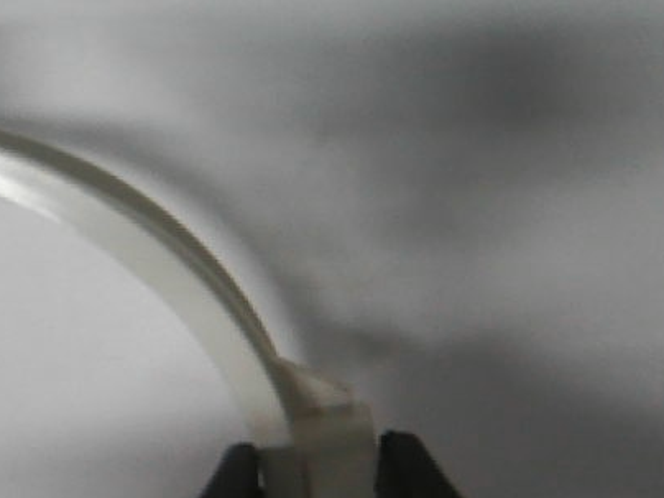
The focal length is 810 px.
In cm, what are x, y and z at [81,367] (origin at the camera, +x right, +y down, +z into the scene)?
(-4.7, 2.2, 15.1)

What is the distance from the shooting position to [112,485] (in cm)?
15.4

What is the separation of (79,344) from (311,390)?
0.057 metres

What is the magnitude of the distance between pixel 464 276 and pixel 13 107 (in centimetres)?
8.6

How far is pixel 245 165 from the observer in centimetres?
14.5

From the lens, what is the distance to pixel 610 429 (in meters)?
0.152

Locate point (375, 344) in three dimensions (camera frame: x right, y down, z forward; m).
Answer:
(0.008, 0.018, 0.149)

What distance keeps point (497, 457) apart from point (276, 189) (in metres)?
0.065

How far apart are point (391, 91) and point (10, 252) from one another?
0.075 metres

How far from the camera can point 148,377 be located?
15.1cm

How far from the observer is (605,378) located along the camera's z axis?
0.151 meters

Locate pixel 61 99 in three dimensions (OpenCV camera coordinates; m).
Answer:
(-0.047, -0.026, 0.143)

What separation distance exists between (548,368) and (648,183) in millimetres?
38

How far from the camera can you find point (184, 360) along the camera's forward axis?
5.92 inches

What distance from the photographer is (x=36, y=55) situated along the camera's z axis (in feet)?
0.466

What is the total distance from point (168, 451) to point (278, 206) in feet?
0.169

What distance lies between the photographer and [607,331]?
0.149m

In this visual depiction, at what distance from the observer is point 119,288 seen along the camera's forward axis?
0.487 ft
